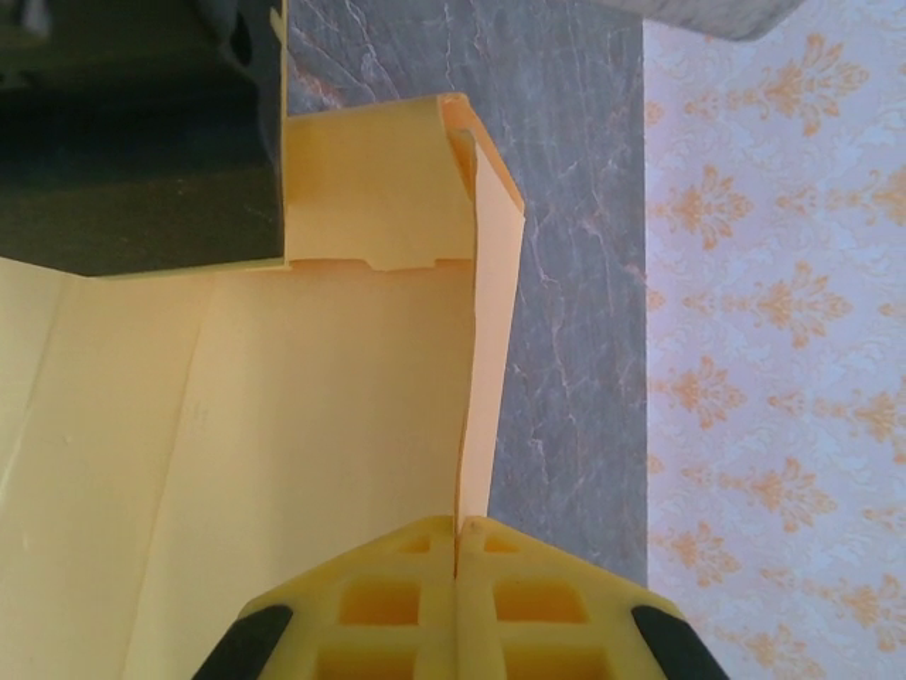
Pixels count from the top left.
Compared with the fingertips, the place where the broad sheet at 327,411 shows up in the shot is higher.
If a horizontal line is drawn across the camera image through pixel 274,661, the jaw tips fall above it.
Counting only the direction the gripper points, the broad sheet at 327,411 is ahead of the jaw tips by 6 centimeters.
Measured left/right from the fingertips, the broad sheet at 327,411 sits 4 centimeters to the left.
